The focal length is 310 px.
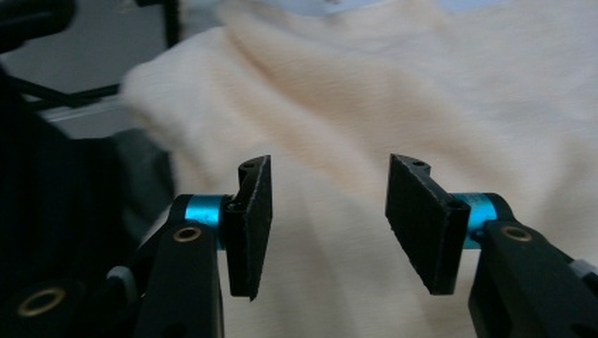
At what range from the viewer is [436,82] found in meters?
0.24

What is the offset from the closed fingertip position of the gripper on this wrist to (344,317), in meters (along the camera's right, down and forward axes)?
(0.013, 0.063, 0.030)

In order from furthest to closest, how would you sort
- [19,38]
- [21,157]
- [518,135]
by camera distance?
[19,38] → [21,157] → [518,135]

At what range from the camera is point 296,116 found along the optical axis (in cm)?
23.3

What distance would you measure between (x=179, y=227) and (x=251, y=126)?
170 millimetres

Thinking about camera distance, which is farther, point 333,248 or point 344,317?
point 333,248

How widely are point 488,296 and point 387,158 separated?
13.8 centimetres

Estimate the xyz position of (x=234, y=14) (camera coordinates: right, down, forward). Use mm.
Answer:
(-74, -178, 353)

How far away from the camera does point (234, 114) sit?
24.3 cm

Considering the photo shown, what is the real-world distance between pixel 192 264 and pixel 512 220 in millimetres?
74

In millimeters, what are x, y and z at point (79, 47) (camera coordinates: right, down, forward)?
(-1260, -701, 1751)

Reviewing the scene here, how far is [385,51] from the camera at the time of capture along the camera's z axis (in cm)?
27.1

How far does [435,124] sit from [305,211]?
4.32 inches

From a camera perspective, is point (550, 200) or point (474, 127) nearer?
point (550, 200)

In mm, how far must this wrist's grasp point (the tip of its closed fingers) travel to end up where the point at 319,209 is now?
71

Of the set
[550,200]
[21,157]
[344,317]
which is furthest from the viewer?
[21,157]

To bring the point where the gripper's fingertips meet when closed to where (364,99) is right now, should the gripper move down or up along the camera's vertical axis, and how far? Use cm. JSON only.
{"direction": "up", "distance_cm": 6.0}

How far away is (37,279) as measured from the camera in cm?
20.4

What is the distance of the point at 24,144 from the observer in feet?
0.91

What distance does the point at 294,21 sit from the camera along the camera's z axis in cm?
32.7

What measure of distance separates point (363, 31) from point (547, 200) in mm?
214

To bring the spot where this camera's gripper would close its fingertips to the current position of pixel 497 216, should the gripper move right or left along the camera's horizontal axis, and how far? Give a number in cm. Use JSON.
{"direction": "right", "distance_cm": 4.0}

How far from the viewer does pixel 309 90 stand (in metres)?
0.25

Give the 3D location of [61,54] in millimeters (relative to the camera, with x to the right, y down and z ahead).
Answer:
(-1339, -647, 1717)

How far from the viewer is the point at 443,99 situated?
223 millimetres

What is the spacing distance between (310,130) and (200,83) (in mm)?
116

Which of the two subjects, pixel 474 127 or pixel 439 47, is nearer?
pixel 474 127
